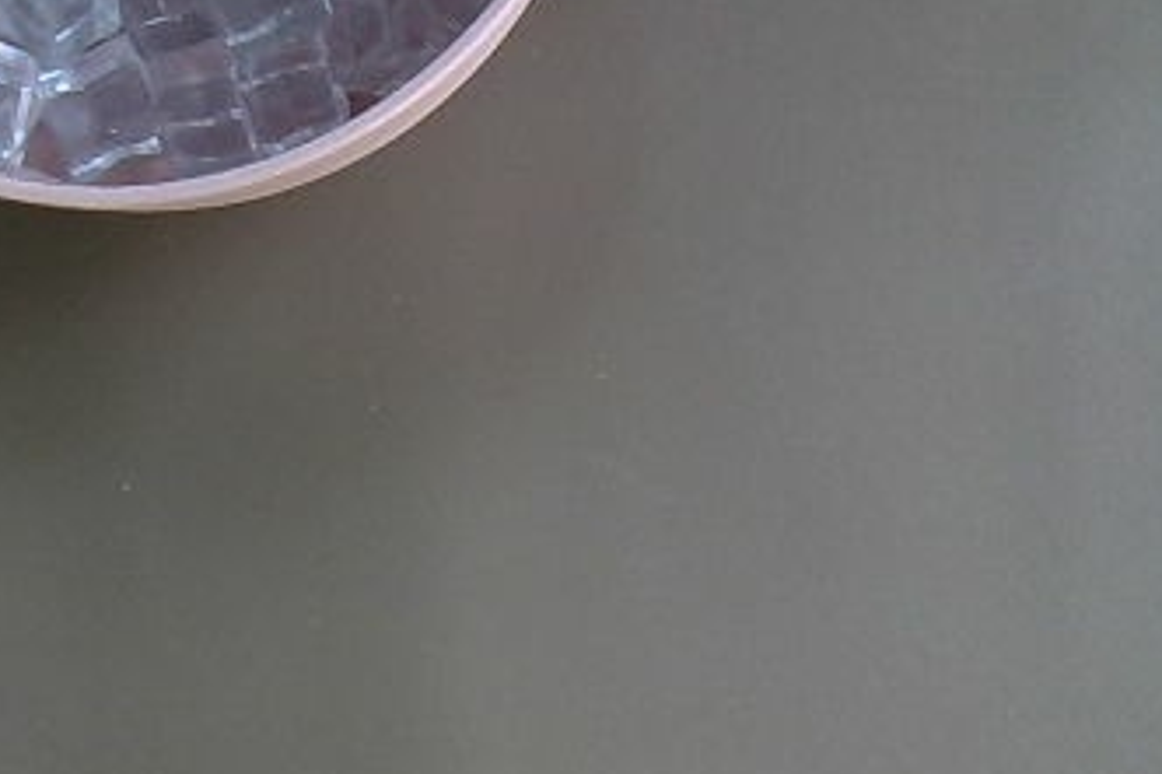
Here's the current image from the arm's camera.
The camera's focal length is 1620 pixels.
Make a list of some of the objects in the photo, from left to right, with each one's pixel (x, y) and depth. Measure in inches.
1. clear ice cube: [99, 110], 14.0 in
2. clear ice cube: [201, 103], 13.9 in
3. clear ice cube: [288, 89], 13.8 in

